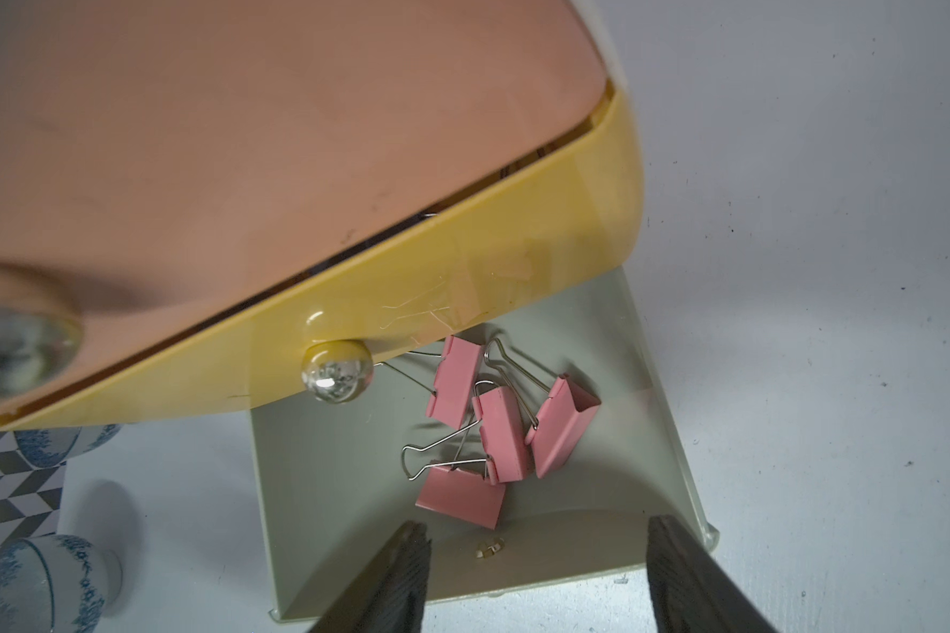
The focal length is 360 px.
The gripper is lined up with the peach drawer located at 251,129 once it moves 3.9 centimeters left and 8.8 centimeters up.
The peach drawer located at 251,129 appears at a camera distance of 4.8 centimeters.
